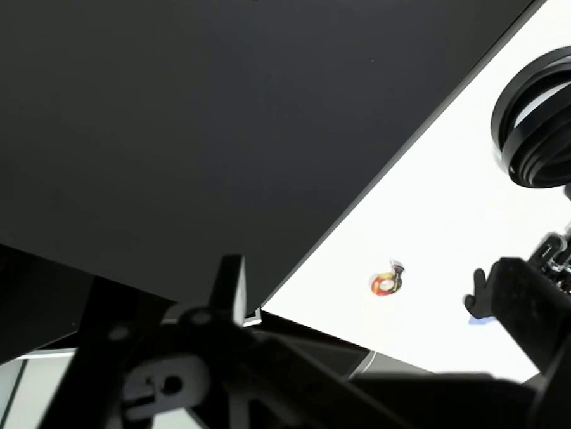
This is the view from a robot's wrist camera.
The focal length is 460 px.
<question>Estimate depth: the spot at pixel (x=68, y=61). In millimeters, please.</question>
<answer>Approximately 588 mm.</answer>
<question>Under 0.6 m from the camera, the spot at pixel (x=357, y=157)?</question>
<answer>Nope.</answer>
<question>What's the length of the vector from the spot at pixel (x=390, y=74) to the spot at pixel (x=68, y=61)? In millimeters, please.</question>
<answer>Approximately 424 mm.</answer>
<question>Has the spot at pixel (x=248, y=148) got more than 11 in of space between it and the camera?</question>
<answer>Yep.</answer>
